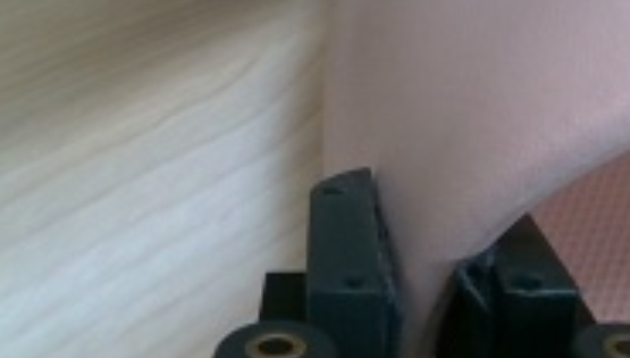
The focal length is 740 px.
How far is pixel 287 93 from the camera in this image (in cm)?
18.1

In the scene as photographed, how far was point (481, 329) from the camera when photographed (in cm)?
8.3

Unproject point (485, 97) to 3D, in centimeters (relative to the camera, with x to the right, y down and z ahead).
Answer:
(2.2, -1.0, 9.4)

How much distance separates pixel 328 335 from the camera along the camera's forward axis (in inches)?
3.02

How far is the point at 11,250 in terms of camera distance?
0.157 metres

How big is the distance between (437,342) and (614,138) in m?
0.034

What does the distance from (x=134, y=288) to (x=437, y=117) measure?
0.281ft

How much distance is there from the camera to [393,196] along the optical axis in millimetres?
106

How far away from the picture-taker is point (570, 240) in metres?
0.180

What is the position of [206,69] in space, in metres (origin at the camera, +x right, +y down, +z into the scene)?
(-0.026, -0.026, 0.180)

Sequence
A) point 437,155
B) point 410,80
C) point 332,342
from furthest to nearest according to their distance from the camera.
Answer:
point 410,80, point 437,155, point 332,342

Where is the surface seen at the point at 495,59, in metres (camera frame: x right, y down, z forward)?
(0.023, -0.015, 0.096)

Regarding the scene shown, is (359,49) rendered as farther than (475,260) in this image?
Yes

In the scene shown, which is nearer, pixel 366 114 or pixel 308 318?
pixel 308 318

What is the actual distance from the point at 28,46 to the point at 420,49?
0.328 feet

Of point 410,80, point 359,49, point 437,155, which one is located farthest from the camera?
point 359,49

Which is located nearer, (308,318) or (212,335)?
(308,318)

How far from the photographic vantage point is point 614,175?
18.9 cm

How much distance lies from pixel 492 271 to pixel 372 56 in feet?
0.218

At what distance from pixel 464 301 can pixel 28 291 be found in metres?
0.103

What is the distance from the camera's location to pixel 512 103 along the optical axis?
8.9 cm

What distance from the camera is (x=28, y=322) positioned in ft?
0.498

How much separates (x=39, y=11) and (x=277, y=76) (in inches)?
2.26
